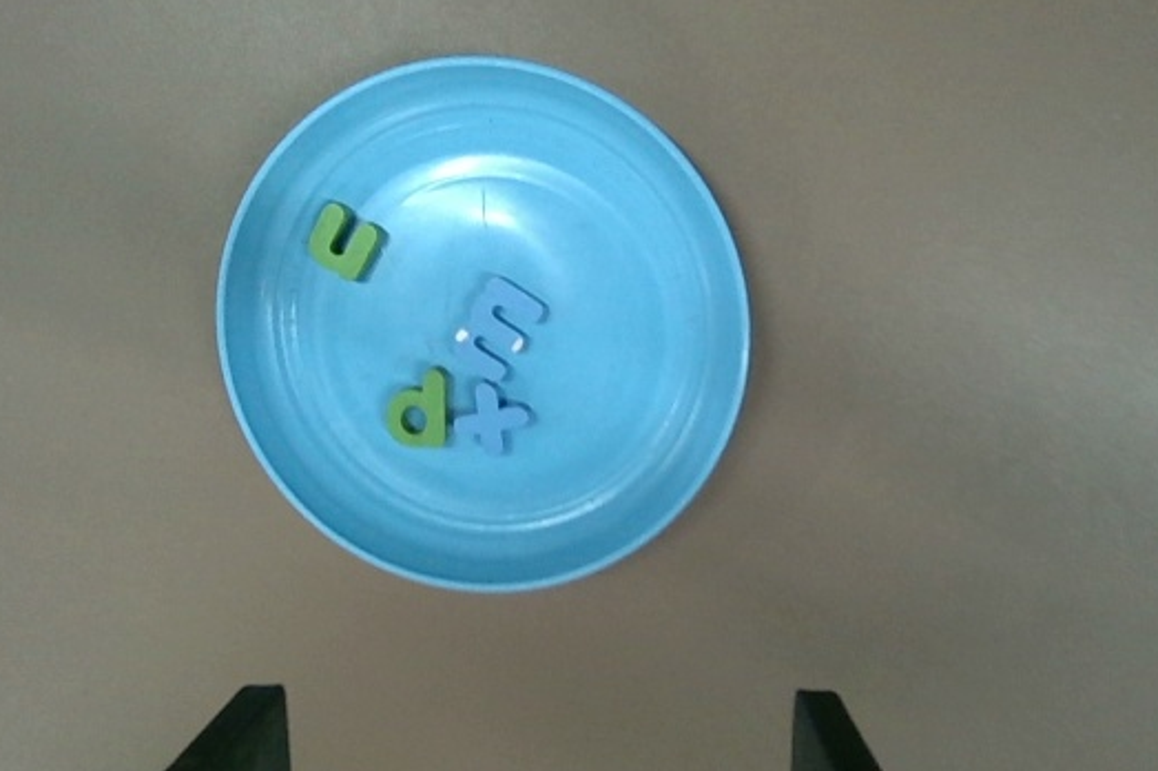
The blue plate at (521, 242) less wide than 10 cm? no
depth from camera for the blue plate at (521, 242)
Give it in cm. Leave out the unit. 33.0
